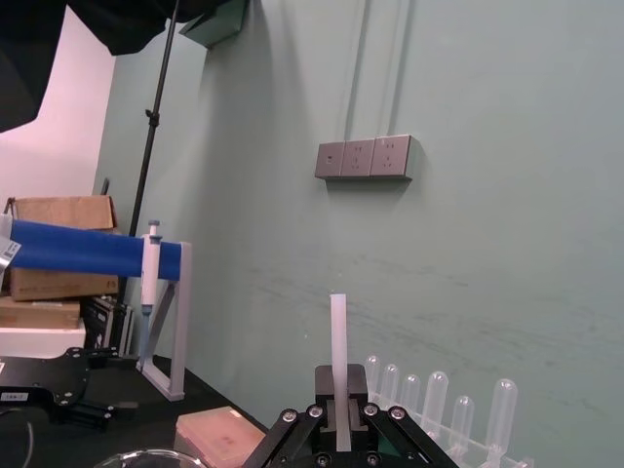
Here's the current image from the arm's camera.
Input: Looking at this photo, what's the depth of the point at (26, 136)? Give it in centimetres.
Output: 218.4 cm
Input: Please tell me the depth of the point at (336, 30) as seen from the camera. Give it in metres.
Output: 1.030 m
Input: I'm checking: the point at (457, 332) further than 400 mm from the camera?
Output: yes
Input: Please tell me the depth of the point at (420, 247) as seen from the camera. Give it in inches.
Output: 30.7 in
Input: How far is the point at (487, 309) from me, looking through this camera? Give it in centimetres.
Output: 67.6 cm
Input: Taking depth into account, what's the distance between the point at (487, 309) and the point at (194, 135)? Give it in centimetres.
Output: 128.3 cm
